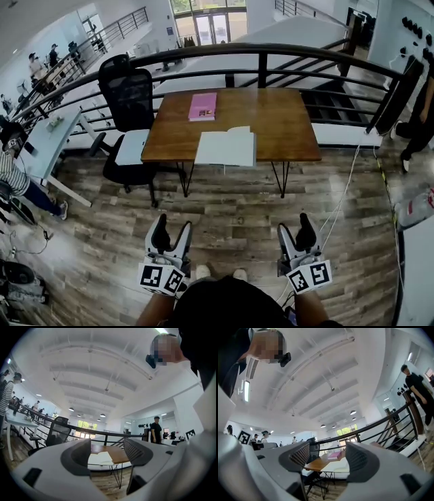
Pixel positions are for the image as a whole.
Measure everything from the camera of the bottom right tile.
From the viewpoint of this photo, the surface at x=297, y=435 is 502 cm away.
Between the surface at x=345, y=416 and the surface at x=297, y=367, the one more in the foreground is the surface at x=297, y=367.
The nearer to the camera, of the surface at x=295, y=406 and the surface at x=319, y=435, is the surface at x=295, y=406.
